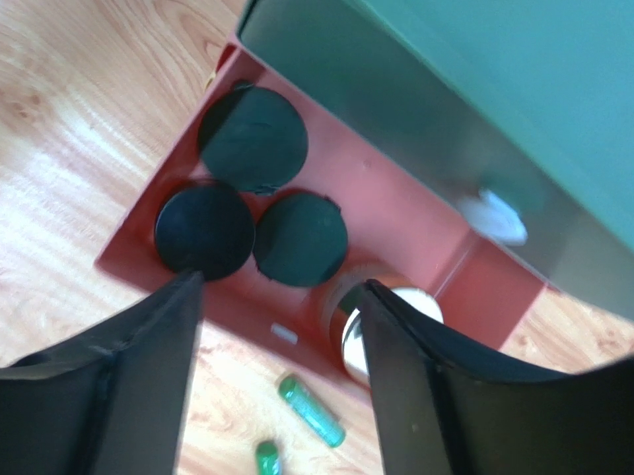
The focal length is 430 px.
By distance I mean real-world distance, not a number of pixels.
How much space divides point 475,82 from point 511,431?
6.5 cm

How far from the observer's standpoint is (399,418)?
0.097 meters

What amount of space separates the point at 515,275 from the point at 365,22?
0.190 m

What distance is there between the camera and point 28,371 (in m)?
0.061

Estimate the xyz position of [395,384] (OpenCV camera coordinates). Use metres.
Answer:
(0.018, 0.034, 0.100)

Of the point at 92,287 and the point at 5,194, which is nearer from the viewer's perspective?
the point at 5,194

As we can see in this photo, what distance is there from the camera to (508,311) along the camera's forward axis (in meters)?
0.231

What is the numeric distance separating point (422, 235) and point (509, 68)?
0.176 m

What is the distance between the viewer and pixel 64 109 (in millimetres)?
246

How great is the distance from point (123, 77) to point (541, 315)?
0.400 m

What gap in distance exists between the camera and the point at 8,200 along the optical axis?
0.245 metres

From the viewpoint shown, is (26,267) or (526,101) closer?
(526,101)

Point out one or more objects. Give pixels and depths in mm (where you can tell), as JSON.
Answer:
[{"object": "open red drawer", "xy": [381, 213], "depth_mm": 250}, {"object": "gold-rimmed compact", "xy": [422, 303]}]

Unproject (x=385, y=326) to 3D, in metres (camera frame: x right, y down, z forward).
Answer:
(0.017, 0.023, 0.110)

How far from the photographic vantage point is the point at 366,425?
14.46 inches

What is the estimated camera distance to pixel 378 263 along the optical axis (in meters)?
0.253

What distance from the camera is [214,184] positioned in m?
0.197

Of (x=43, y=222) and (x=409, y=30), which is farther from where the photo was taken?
(x=43, y=222)
